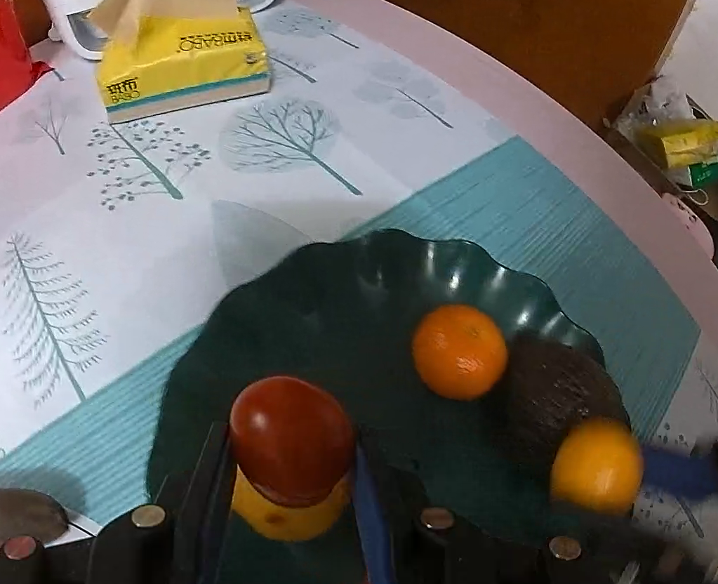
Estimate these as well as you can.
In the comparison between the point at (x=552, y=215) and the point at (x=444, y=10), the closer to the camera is the point at (x=552, y=215).
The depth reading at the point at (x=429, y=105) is 13.6 in.
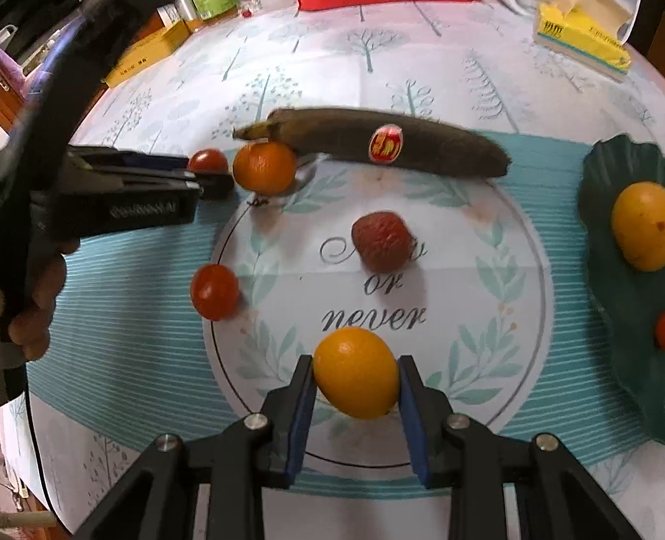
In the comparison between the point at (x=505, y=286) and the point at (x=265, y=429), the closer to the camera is the point at (x=265, y=429).
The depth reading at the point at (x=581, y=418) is 4.1 in.
